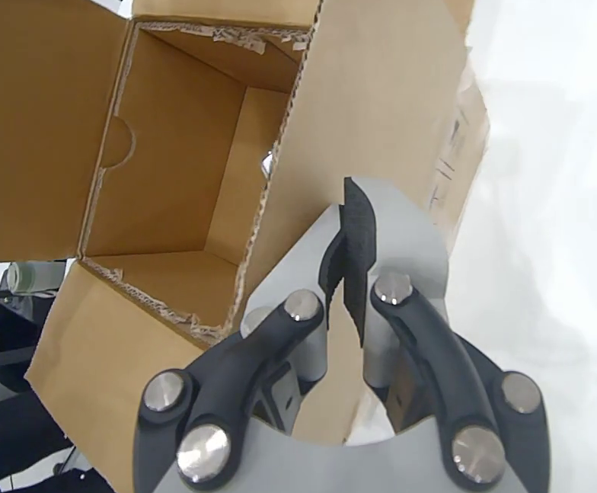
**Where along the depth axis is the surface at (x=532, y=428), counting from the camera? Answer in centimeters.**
6.2 centimeters

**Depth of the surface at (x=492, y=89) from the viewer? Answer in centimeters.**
30.4 centimeters

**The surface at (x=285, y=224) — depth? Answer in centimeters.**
11.7 centimeters

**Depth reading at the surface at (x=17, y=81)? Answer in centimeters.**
29.5 centimeters

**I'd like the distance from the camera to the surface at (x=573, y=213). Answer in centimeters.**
27.9 centimeters

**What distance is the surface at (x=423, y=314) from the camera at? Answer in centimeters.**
7.5 centimeters

